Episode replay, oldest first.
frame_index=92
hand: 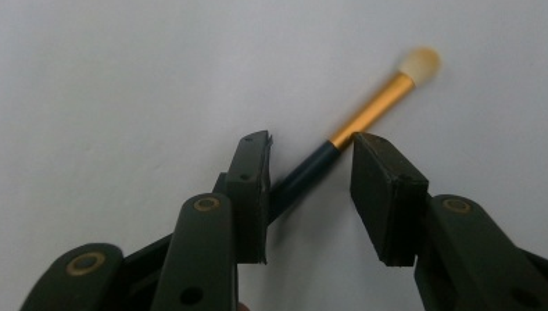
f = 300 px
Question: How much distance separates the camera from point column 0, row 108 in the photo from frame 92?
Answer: 0.125 m

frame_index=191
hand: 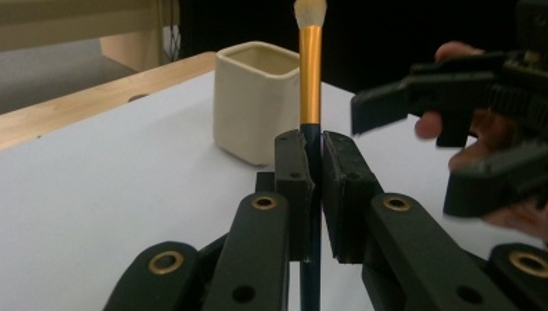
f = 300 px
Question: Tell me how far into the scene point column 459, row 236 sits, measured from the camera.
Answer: 0.296 m

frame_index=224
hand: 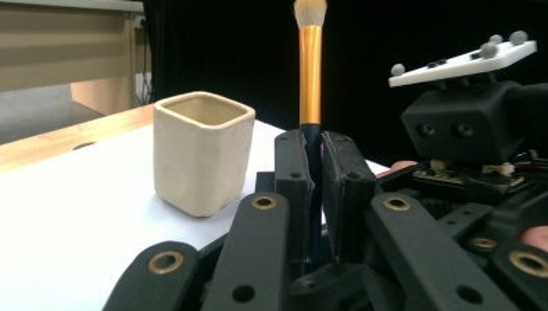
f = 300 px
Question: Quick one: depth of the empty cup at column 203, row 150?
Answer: 0.277 m

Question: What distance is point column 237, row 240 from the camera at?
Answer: 0.061 m

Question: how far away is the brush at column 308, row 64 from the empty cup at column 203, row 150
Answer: 0.187 m

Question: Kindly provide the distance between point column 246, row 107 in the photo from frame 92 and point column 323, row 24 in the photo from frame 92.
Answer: 0.045 m

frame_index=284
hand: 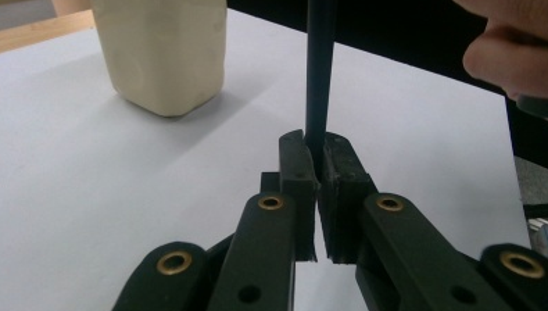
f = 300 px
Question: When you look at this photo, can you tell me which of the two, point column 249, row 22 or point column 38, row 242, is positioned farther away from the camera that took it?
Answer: point column 249, row 22

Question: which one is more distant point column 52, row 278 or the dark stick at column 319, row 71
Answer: point column 52, row 278

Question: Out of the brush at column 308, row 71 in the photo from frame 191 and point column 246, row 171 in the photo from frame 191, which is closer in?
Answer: the brush at column 308, row 71 in the photo from frame 191

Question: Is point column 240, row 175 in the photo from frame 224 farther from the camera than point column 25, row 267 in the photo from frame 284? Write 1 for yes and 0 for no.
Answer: 1

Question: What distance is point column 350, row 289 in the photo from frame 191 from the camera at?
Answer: 0.235 m

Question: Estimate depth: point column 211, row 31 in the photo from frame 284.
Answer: 0.242 m

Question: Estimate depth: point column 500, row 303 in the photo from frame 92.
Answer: 0.046 m

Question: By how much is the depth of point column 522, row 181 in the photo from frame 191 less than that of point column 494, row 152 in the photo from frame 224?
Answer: 0.028 m

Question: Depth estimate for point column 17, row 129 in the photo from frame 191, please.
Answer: 0.356 m

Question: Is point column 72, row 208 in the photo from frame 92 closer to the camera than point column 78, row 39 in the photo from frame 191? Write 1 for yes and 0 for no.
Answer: 1

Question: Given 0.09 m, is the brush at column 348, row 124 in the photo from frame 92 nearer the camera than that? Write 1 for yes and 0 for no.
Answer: 0

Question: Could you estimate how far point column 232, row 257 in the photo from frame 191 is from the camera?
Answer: 0.057 m

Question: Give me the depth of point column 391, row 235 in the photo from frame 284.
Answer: 0.064 m

